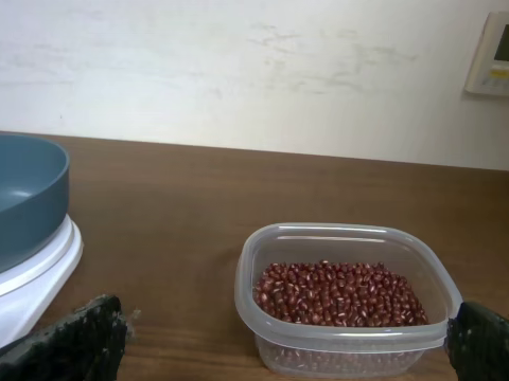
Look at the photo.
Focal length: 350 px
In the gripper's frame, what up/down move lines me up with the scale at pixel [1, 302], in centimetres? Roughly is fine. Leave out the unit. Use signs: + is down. 12
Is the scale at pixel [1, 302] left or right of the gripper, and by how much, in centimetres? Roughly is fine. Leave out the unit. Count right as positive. -22
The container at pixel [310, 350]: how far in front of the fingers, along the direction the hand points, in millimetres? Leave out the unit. 93
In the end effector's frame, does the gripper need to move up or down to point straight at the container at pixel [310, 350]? down
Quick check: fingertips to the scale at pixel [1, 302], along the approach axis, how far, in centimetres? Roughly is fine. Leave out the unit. 13
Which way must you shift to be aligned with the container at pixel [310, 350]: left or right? right
